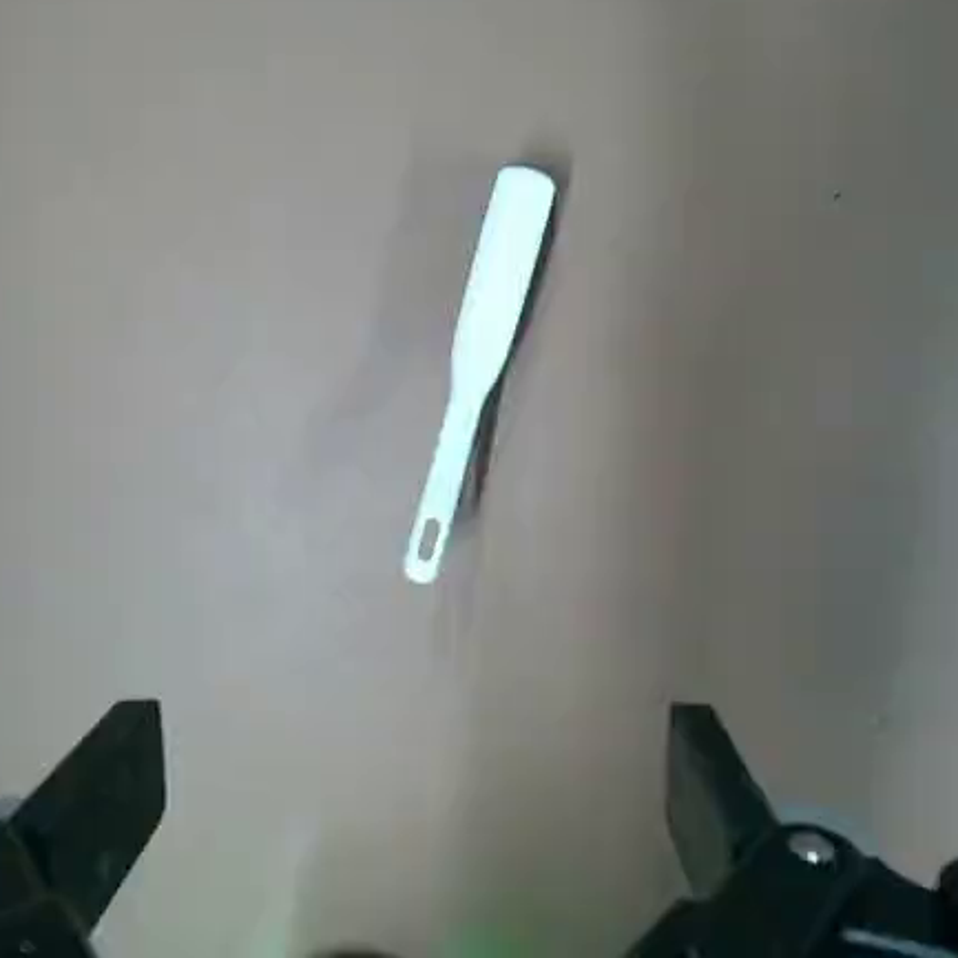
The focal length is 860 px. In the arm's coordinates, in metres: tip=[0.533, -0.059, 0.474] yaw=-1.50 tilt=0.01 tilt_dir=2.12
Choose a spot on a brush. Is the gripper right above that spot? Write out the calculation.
Brush: pixel (481, 352)
Where the gripper would land: (469, 432)
Error right in the picture ≈ 0.008 m
Error up in the picture ≈ 0.053 m
Picture right, in the arm's axes = (cos(yaw), sin(yaw)) = (cos(-1.50), sin(-1.50)) = (0.071, -0.997)
Picture up, in the arm's axes = (-sin(yaw), cos(yaw)) = (0.997, 0.071)
Move = error right · picture right + error up · picture up = 0.008 · (0.071, -0.997) + 0.053 · (0.997, 0.071) = (0.053, -0.004) m
Target = tip + move = (0.533, -0.059) + (0.053, -0.004) = (0.586, -0.063) m
Length of the move = √(0.053² + (-0.004)²) = 0.053 m
Lined up (within 0.02 m)? 0.053 ≥ 0.02, so no
